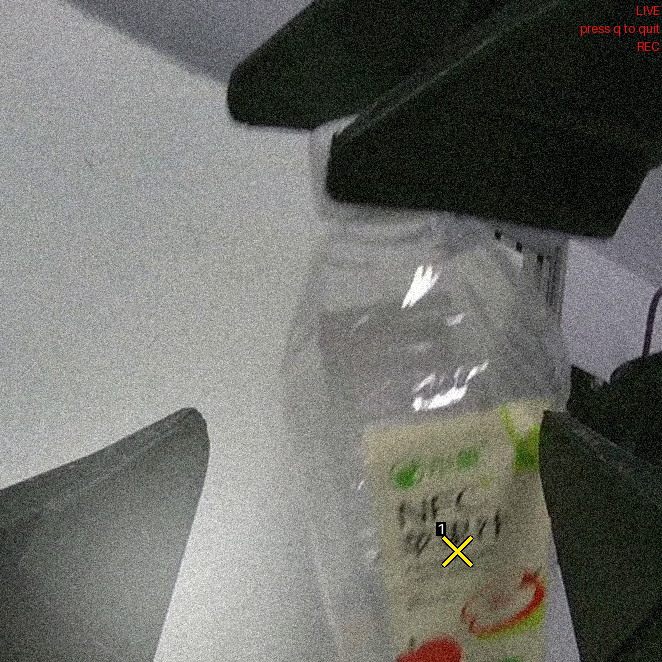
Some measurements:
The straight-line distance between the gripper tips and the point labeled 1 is 0.06 m.
